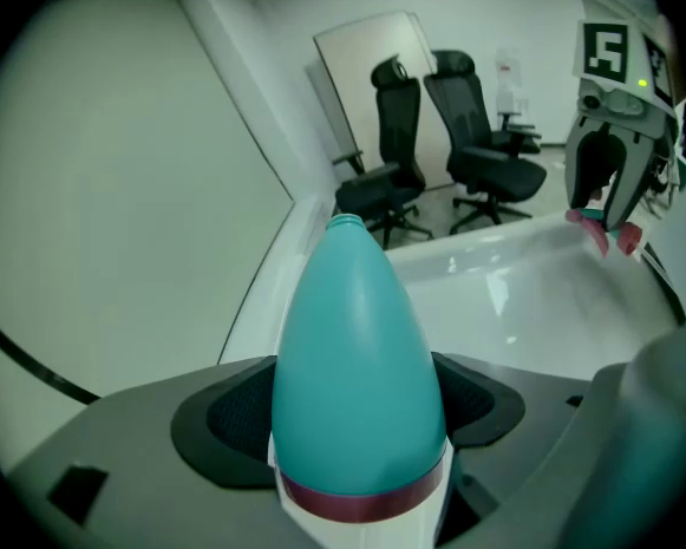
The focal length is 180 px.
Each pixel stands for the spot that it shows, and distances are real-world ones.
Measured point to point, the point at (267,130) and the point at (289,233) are 90.7 cm apart.
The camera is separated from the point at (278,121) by 111.0 cm.
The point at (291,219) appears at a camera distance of 144.3 cm.
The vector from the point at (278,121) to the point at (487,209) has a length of 185.1 cm.
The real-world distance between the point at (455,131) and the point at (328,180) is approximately 144.1 cm.
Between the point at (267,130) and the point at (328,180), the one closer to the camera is the point at (267,130).
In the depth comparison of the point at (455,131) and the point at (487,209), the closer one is the point at (455,131).
